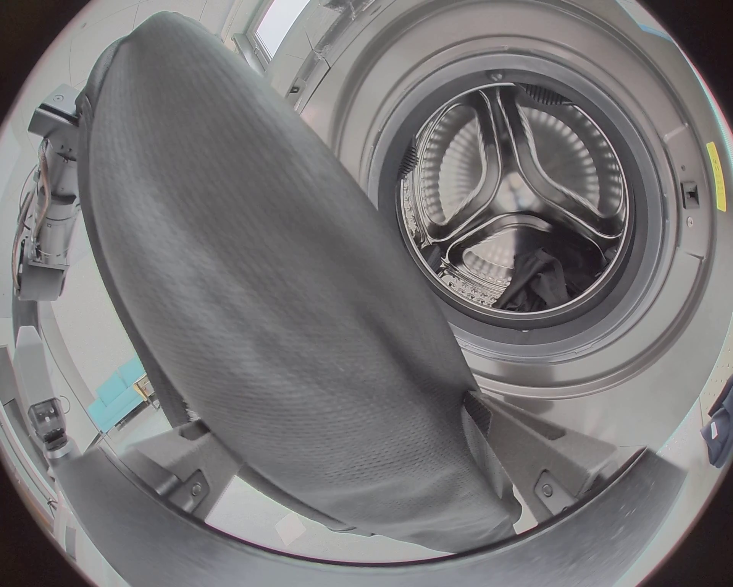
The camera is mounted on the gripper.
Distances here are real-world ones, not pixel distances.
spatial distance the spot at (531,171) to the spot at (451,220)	0.221 m
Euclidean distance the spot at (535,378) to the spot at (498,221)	0.338 m
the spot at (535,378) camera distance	0.194 m
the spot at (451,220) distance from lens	0.464 m
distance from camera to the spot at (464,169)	0.370 m
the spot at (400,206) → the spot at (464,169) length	0.233 m
